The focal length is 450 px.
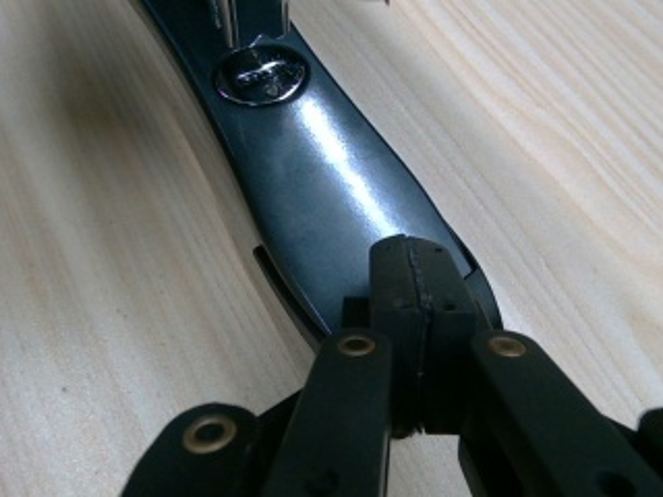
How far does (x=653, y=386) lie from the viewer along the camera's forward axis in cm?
12.4

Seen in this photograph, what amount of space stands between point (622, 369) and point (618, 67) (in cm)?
12.3

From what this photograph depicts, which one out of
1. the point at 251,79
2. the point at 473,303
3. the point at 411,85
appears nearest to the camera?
the point at 473,303

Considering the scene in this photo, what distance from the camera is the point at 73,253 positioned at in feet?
0.42

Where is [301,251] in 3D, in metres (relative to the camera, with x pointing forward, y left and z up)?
(0.101, 0.006, -0.001)

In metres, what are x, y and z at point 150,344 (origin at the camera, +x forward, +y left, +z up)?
(0.120, 0.047, -0.025)

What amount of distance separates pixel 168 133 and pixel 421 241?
91 millimetres

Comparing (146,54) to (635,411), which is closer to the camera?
(635,411)

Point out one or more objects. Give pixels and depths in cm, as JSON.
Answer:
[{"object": "metal rivet", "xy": [262, 77], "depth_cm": 13.9}]

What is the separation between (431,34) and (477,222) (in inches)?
3.19

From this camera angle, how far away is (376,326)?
78mm

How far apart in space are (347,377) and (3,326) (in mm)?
103

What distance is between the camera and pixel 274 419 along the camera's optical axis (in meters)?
0.07

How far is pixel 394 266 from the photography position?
0.09 metres

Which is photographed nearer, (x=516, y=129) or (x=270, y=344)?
(x=270, y=344)

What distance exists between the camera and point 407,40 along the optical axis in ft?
0.56

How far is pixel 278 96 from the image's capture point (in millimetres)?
139

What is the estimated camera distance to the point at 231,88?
0.14 meters
